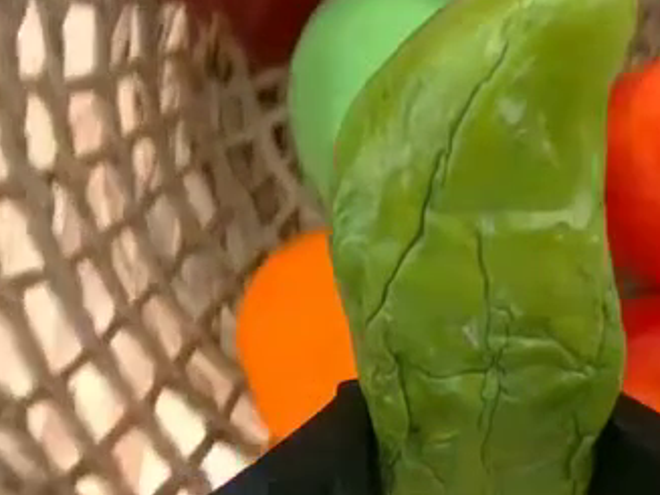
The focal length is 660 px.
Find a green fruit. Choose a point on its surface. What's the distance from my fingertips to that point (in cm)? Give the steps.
Where the fingertips would meet: at (487, 407), depth ~ 10.9 cm
Green fruit: at (467, 201), depth ~ 7.8 cm
Ahead = object depth - fingertip depth = 7.8 - 10.9 = -3.1 cm
Right of the fingertips ~ -0.5 cm
Down from the fingertips ~ -3.0 cm
Straight-line distance = sqrt(ahead**2 + right**2 + down**2) = sqrt((-3.1)**2 + (-0.5)**2 + (-3.0)**2) = 4.3 cm
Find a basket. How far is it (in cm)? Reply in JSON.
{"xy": [47, 196], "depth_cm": 19.9}
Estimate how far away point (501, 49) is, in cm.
7.3
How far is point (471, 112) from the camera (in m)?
0.075
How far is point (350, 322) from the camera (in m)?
0.089
